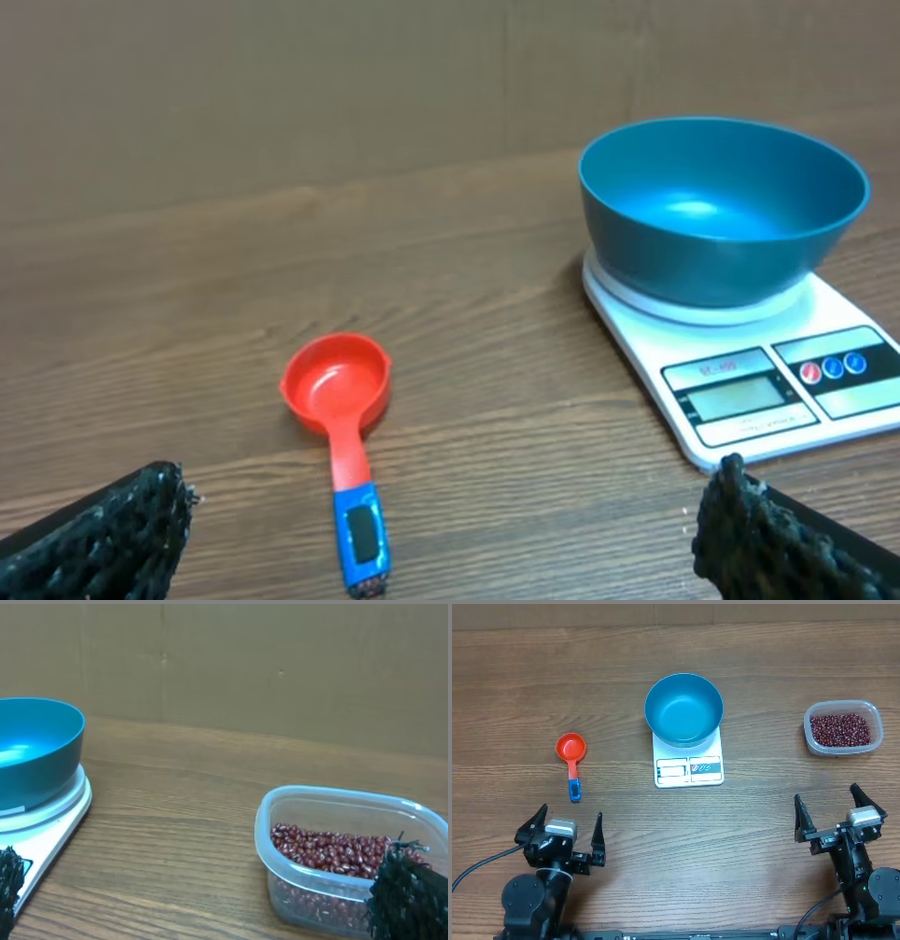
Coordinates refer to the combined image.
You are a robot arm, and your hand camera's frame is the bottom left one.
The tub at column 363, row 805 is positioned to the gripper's right.
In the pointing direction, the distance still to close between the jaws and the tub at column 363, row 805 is 8.2 in.
